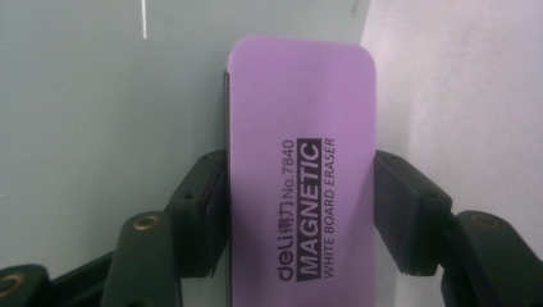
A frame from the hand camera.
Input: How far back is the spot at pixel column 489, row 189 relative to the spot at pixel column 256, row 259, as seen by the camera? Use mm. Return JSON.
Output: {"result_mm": 54}
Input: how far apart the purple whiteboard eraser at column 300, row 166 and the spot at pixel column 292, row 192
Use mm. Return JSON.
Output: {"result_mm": 8}
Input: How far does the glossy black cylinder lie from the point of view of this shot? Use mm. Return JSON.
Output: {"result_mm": null}
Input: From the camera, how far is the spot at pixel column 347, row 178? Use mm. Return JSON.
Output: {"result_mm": 82}
